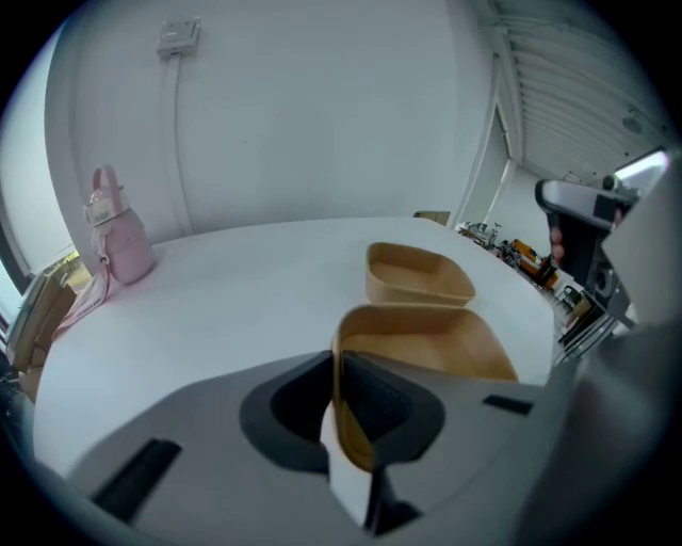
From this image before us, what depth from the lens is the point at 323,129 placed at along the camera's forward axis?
381 mm

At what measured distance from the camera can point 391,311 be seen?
150mm

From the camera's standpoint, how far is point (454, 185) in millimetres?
1024

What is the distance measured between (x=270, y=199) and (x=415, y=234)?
1.481 ft

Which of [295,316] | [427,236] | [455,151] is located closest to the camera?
[295,316]

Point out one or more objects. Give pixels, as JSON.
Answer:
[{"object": "pink bottle bag", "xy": [114, 229]}]

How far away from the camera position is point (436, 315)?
156 mm

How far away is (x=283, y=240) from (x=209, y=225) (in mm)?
247

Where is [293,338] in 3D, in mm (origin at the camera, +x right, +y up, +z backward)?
(-51, -74, -168)

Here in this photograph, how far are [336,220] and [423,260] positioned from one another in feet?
0.95

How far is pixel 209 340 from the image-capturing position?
0.477 feet

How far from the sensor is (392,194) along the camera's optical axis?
706 mm

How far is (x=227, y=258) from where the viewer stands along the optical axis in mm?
263

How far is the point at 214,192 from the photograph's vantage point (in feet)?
1.08

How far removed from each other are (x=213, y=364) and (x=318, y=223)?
39.1cm

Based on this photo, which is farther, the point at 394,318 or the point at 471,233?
the point at 471,233

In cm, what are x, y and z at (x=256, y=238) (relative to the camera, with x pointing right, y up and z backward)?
(-18.6, 7.7, -33.2)

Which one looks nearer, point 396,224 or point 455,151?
point 396,224
